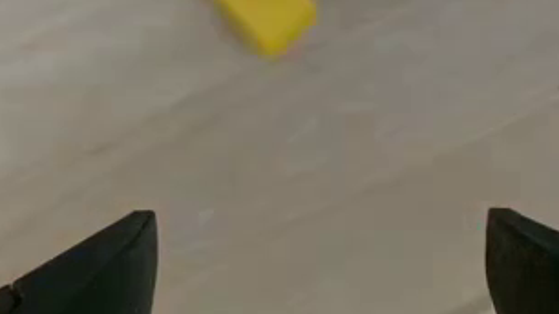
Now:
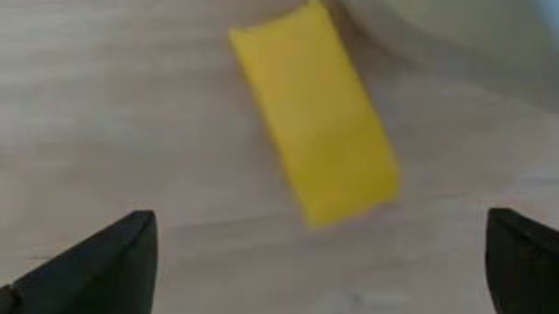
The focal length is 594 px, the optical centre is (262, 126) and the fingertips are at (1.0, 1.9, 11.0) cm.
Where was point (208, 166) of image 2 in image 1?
[190, 51]
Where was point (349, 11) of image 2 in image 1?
out of view
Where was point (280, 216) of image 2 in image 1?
[249, 71]
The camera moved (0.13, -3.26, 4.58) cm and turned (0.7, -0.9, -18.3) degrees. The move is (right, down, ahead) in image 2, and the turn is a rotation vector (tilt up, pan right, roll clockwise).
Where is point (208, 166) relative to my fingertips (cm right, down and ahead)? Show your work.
Same point in image 1: (190, 51)
Lens distortion: small
With the camera's turn undone = (190, 51) rotated by (-0.7, 0.9, 18.3) degrees = (225, 41)
Shift in y = 41 - 166 = -125 px
Pixels from centre = 41 - 126 = -85 px
Depth = (focal length * move down - pixels from centre * move ahead) / shift = (594 * (-3.26) - (-85) * 4.58) / (-125) = (-1936.44 - (-389.3)) / (-125) = -1547.14 / (-125) = 12.4 cm
Right of the camera = (x - centre x) * depth / focal length = (208 - 262) * 12.4 / 594 = -1.1 cm
Down from the camera = (y - centre y) * depth / focal length = (166 - 126) * 12.4 / 594 = 0.8 cm
Offset = (right, down, depth) - fingertips = (-1.1, 0.8, 12.4) - (1.0, 1.9, 11.0) = (-2.1, -1.1, 1.4) cm
Would closing now pinch that exact spot? no
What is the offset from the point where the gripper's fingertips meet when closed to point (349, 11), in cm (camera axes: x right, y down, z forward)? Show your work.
Same point in image 1: out of view, so can't triangulate
Depth ≈ 11.3 cm
Right of the camera = (x - centre x) * depth / focal length = (349 - 262) * 11.3 / 594 = 1.7 cm
Down from the camera = (y - centre y) * depth / focal length = (11 - 126) * 11.3 / 594 = -2.2 cm
Offset = (right, down, depth) - fingertips = (1.7, -2.2, 11.3) - (1.0, 1.9, 11.0) = (0.7, -4.1, 0.3) cm
Would closing now pinch that exact spot? no
